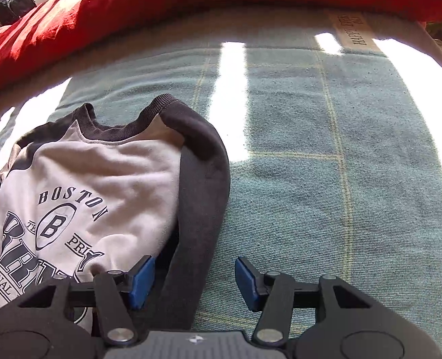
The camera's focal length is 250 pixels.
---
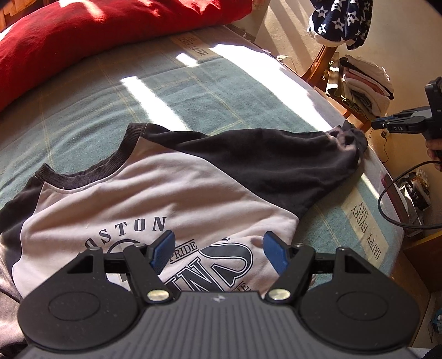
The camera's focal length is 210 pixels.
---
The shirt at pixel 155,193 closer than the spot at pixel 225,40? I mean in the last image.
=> yes
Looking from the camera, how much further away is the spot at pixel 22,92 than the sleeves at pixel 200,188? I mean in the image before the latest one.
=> around 0.310m
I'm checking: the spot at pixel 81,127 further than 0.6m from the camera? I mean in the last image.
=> no
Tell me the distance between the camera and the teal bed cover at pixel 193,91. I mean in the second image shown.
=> around 0.365m
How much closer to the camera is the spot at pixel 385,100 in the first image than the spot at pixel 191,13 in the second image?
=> 0.174m
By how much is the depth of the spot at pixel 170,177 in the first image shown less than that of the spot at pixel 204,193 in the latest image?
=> 0.049m
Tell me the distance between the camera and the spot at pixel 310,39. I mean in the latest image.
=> around 1.098m
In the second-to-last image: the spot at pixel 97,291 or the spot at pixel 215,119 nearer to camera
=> the spot at pixel 97,291
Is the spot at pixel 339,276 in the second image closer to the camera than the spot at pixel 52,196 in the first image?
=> yes
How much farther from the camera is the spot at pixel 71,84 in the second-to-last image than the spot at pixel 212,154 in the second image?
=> 0.135m
